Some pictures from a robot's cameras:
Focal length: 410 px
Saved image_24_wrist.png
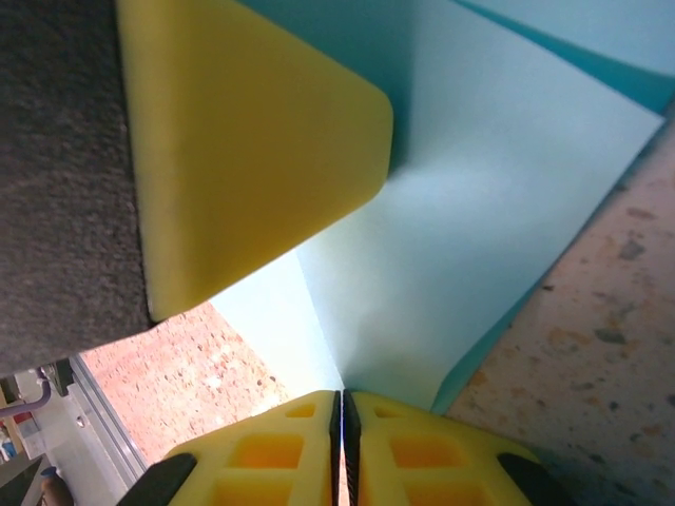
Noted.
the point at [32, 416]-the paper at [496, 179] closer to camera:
the paper at [496, 179]
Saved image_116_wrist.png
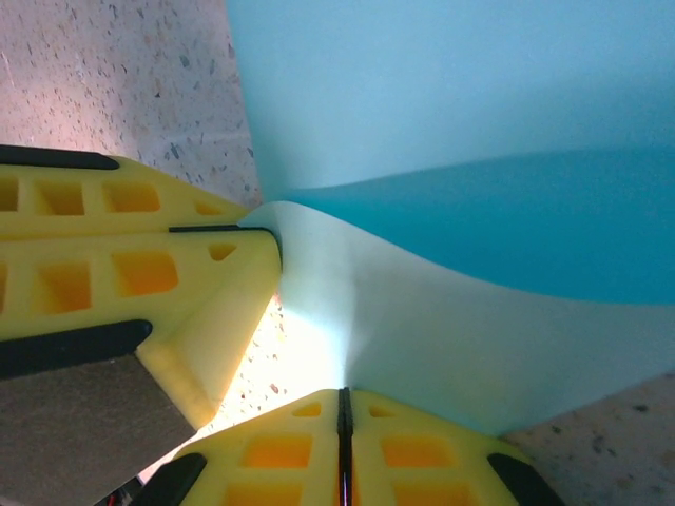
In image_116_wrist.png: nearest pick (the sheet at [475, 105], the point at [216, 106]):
the sheet at [475, 105]
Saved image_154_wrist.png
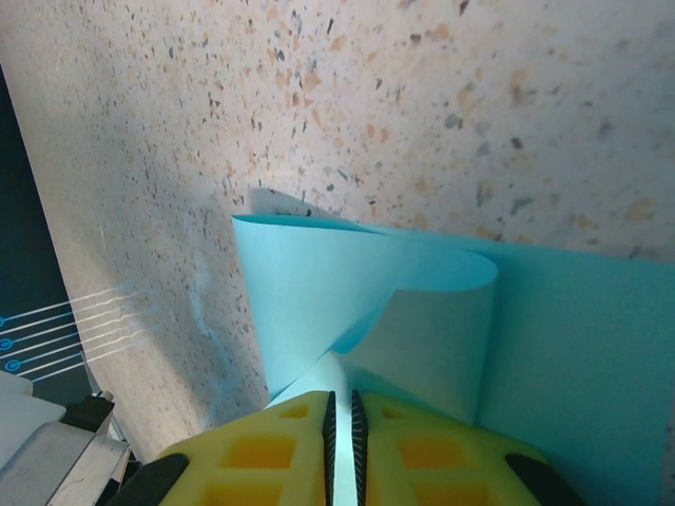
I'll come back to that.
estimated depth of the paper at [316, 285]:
4 in
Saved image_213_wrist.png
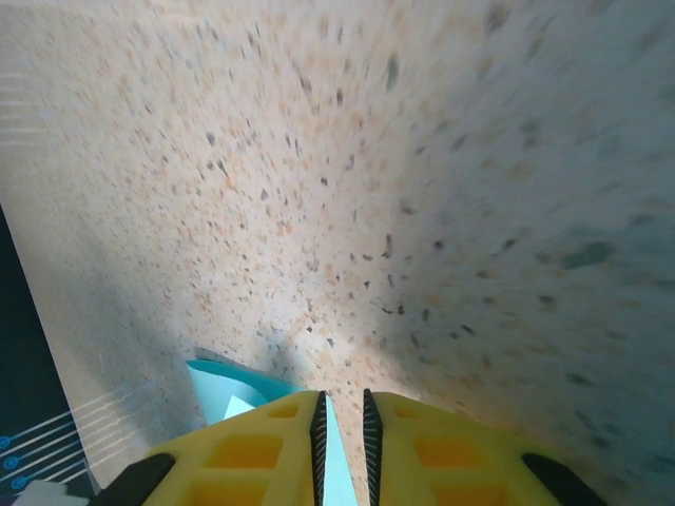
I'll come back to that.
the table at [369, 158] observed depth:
3 in
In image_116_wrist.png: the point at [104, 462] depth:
3 in
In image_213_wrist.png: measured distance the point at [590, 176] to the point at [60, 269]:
17 in
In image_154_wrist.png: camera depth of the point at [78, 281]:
18 in
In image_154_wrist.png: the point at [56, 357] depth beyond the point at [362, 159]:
22 in
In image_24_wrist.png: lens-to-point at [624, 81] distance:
2 in
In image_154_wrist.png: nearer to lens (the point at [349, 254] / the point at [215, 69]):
the point at [349, 254]
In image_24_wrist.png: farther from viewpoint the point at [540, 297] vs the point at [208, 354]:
the point at [208, 354]
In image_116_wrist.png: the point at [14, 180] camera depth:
3 in
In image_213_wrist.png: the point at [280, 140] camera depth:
4 in
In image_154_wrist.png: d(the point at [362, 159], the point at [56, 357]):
29 in
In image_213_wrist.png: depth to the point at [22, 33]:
10 in
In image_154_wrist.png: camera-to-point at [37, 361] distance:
24 in
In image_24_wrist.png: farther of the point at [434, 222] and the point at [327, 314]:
the point at [327, 314]
